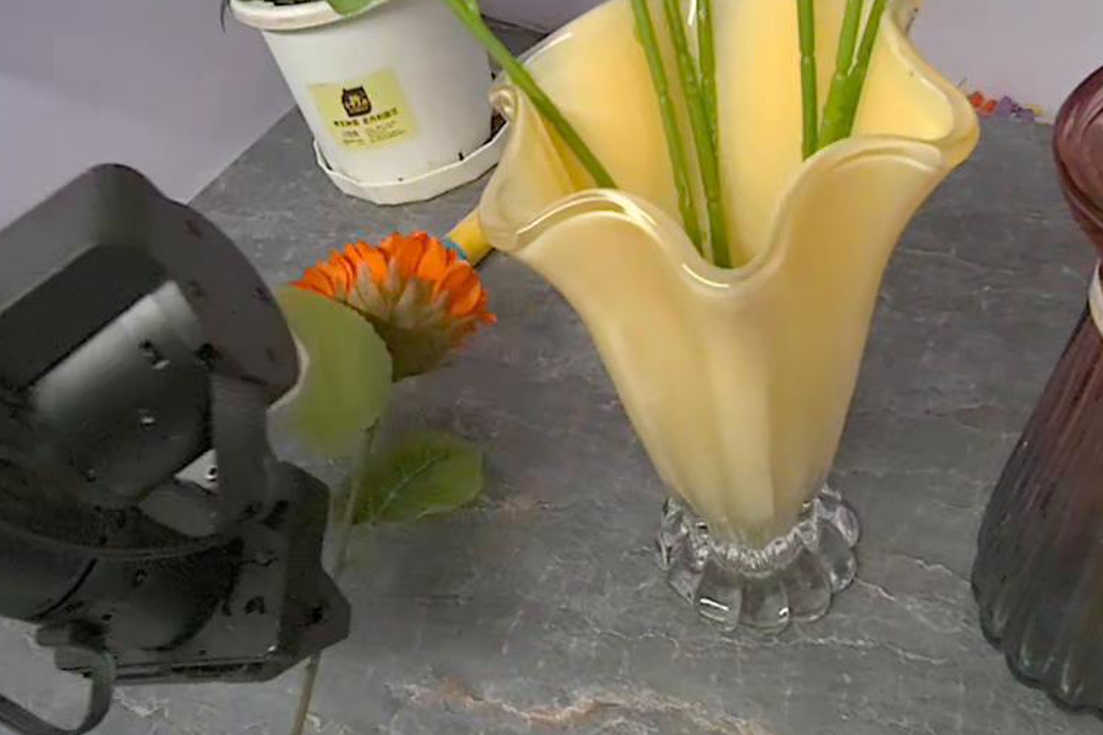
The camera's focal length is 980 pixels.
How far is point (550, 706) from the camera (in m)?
0.44
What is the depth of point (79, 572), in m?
0.27
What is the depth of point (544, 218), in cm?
28.0
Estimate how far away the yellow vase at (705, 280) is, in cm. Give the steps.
Physical size ≈ 13.1 cm
Edges: (481, 216), (868, 327)
Size in pixels = √((868 - 481)² + (327 - 216)²) = 403 px
Depth = focal length × physical size / size in pixels = 980 × 13.1 / 403 = 31.9 cm
